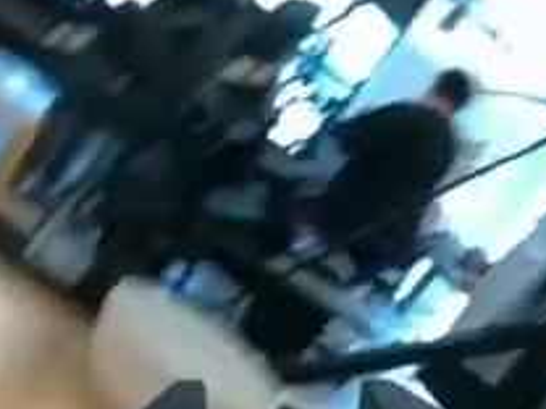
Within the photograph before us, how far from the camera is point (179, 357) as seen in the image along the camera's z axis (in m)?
0.670

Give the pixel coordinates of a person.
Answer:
(381,171)

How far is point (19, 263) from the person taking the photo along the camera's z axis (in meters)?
0.724

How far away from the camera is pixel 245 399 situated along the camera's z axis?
642mm

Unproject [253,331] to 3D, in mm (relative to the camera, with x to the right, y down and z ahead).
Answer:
(-28, 172, 1134)

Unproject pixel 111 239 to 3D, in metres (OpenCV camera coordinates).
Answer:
(-0.148, 0.033, 0.766)

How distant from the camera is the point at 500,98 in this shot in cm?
415.7

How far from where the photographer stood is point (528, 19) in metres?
4.108

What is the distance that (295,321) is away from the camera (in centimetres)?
119.1

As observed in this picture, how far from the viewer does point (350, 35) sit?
4.108m

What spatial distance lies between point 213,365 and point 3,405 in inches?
7.72

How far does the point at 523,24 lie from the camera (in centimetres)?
411.0
